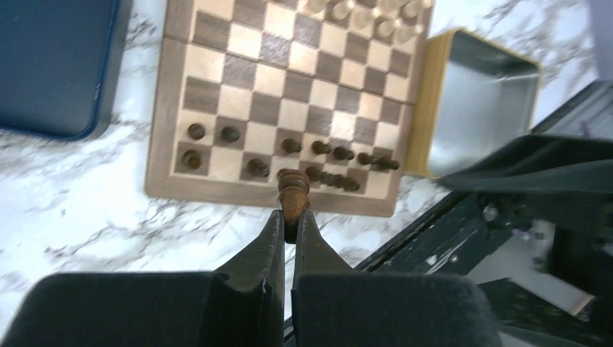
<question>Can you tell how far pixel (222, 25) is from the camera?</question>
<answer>28.7 centimetres.</answer>
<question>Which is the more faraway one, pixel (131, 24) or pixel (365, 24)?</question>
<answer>Pixel (365, 24).</answer>
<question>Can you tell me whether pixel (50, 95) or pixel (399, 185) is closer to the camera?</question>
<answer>Pixel (50, 95).</answer>
